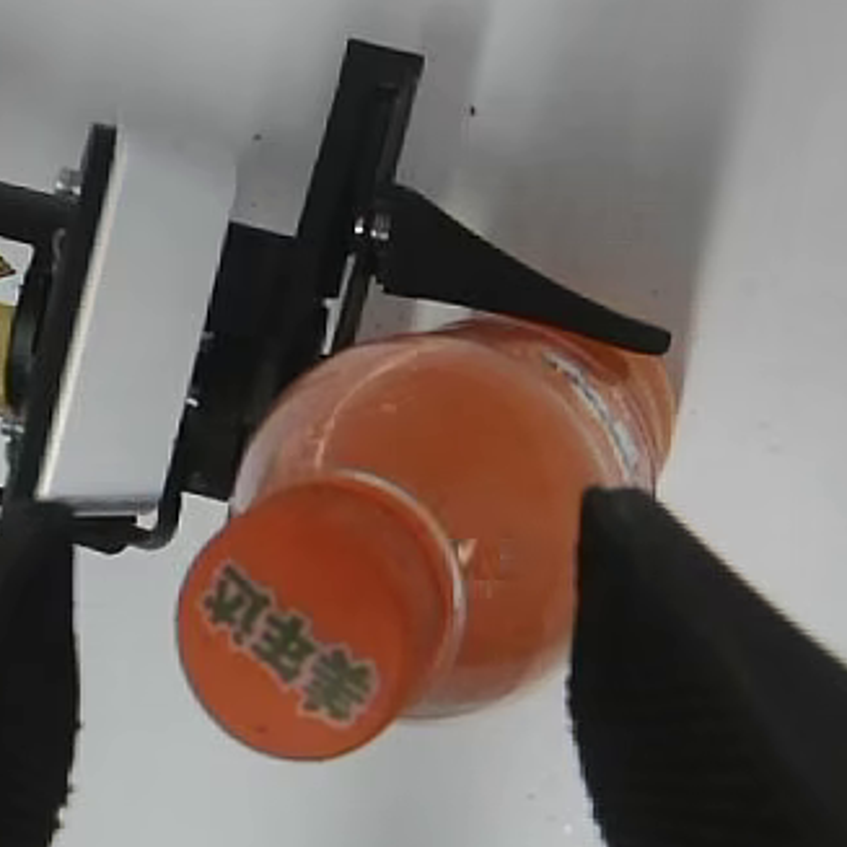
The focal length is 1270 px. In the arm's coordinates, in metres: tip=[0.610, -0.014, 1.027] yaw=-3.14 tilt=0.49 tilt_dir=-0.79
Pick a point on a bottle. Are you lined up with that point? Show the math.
Bottle: pixel (389, 573)
Where the gripper would land: (541, 418)
Gap right in the image ≈ -0.010 m
Gap up in the image ≈ -0.013 m
Image right, in the arm's axes = (cos(yaw), sin(yaw)) = (cos(-3.14), sin(-3.14)) = (-1.000, -0.002)
Image up, in the arm's axes = (-sin(yaw), cos(yaw)) = (0.002, -1.000)
Move = gap right · image right + gap up · image up = -0.010 · (-1.000, -0.002) + (-0.013) · (0.002, -1.000) = (0.010, 0.013) m
Goal = tip + move = (0.610, -0.014) + (0.010, 0.013) = (0.620, -0.001) m
Distance to move = √(0.010² + 0.013²) = 0.016 m
Lined up (within 0.02 m)? 0.016 < 0.02, so yes
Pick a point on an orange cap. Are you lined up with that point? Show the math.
Orange cap: pixel (319, 599)
Where the gripper would land: (541, 418)
Gap right in the image ≈ -0.018 m
Gap up in the image ≈ -0.016 m
Image right, in the arm's axes = (cos(yaw), sin(yaw)) = (cos(-3.14), sin(-3.14)) = (-1.000, -0.002)
Image up, in the arm's axes = (-sin(yaw), cos(yaw)) = (0.002, -1.000)
Move = gap right · image right + gap up · image up = -0.018 · (-1.000, -0.002) + (-0.016) · (0.002, -1.000) = (0.018, 0.016) m
Goal = tip + move = (0.610, -0.014) + (0.018, 0.016) = (0.628, 0.002) m
Distance to move = √(0.018² + 0.016²) = 0.024 m
Lined up (within 0.02 m)? 0.024 ≥ 0.02, so no
